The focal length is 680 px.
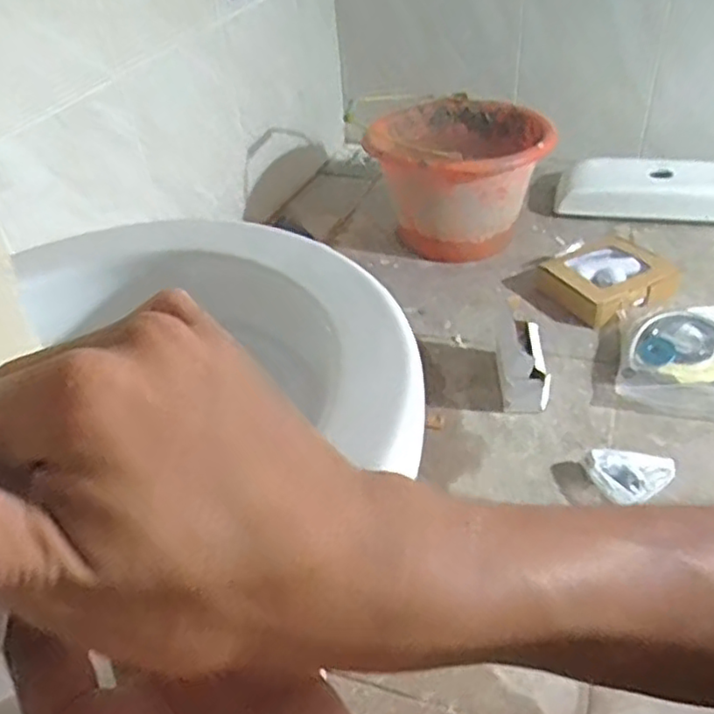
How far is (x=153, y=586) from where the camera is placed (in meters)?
0.146

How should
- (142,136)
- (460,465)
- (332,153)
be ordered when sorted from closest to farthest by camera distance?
(460,465)
(142,136)
(332,153)

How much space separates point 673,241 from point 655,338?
30.3cm

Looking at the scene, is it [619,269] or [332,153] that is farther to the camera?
[332,153]

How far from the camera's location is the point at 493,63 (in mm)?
1279

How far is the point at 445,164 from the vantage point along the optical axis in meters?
0.963

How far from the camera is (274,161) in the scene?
4.090 ft

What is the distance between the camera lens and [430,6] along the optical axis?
1.324 meters

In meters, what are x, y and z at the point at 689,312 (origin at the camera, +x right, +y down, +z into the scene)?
(0.453, -0.060, 0.926)

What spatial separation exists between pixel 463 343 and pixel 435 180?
0.246 metres

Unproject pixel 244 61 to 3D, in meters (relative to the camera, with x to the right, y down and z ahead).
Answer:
(-0.186, -0.489, 1.126)

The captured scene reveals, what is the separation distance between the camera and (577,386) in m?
0.848

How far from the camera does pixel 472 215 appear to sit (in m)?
1.025

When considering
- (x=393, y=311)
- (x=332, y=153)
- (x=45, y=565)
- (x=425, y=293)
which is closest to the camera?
(x=45, y=565)

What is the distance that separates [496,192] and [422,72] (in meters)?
0.586

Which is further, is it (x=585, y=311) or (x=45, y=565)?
(x=585, y=311)

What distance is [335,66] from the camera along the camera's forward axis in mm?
1412

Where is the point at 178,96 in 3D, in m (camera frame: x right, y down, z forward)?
(-0.261, -0.381, 0.996)

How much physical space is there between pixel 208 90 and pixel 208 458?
1020mm

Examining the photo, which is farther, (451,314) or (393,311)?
(451,314)

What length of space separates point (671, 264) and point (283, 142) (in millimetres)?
705

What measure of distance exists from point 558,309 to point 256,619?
87.9cm

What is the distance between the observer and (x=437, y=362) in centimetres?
92.2
